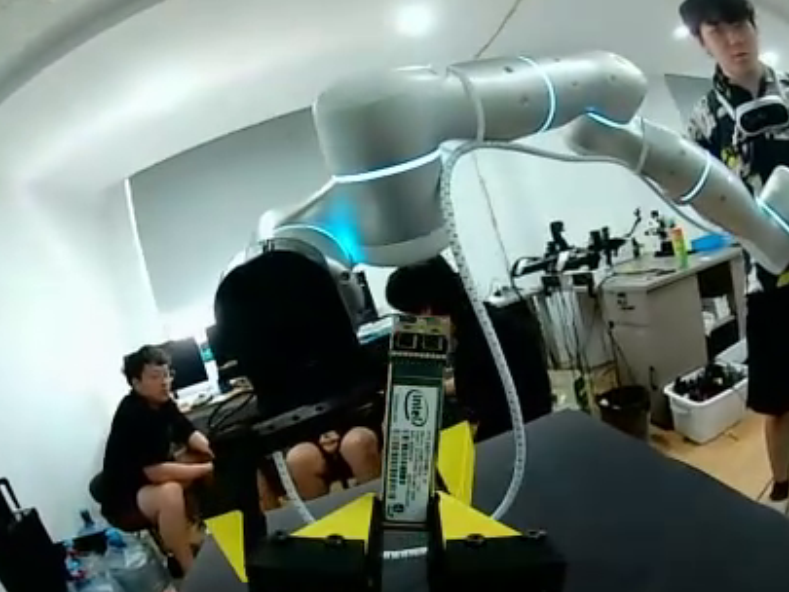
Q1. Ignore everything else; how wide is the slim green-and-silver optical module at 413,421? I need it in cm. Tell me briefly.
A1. Roughly 1.3 cm.

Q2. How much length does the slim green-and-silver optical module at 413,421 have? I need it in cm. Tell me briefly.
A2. That's around 5.6 cm.

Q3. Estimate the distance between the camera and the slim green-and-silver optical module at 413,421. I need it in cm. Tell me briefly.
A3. About 10.2 cm.

